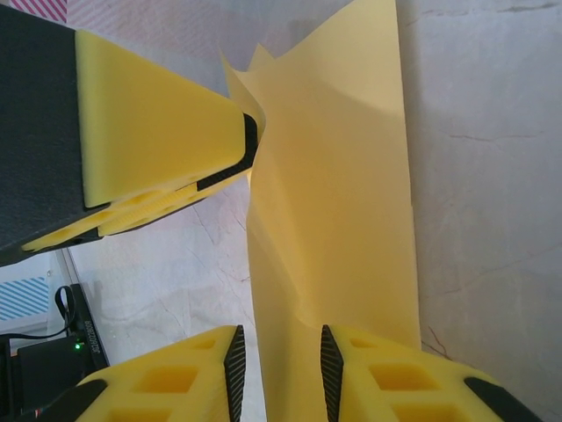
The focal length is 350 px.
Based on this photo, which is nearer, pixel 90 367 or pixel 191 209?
pixel 191 209

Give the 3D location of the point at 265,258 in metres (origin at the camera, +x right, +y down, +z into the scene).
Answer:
(-0.004, 0.018, 0.136)

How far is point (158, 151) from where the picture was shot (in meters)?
0.075

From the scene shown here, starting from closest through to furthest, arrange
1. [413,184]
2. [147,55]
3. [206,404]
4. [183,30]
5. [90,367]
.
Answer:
[206,404] → [413,184] → [183,30] → [147,55] → [90,367]

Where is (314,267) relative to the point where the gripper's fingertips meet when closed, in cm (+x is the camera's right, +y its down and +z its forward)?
(1.1, -1.6, 2.4)

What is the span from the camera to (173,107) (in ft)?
0.252

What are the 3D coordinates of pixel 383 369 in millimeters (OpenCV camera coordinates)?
(21, 32, 69)

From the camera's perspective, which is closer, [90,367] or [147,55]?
[147,55]

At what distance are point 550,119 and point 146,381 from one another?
3.74 inches

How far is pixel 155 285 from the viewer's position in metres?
0.234

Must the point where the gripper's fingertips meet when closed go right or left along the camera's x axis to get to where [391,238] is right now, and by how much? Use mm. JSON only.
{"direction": "right", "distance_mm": 30}

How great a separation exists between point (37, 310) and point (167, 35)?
62.0cm

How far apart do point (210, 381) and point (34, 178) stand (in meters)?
0.053

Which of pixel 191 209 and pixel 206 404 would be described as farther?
pixel 191 209

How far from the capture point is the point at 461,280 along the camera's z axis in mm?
83

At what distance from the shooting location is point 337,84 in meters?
0.106

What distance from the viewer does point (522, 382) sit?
74mm

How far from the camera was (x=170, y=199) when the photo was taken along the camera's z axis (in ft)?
0.353

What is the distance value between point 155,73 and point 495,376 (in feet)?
0.333

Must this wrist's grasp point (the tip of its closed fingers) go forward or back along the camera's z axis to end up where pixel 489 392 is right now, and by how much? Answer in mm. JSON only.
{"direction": "back", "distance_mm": 36}

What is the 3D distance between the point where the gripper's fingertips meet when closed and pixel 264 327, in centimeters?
4.9

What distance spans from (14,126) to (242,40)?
0.339 ft

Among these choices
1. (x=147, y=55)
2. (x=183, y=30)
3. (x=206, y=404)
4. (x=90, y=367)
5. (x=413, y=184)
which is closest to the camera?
(x=206, y=404)

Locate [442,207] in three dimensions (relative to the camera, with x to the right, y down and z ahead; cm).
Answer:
(4.1, -0.1, 8.5)

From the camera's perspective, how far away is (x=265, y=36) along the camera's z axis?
0.134 m

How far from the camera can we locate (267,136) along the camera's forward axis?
131 millimetres
